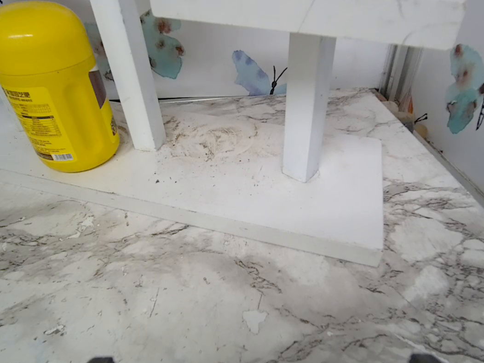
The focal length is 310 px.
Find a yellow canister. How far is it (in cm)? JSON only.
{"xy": [31, 34], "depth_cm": 21.8}
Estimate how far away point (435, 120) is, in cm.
41.3
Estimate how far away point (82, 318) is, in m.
0.201
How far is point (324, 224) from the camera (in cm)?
23.9
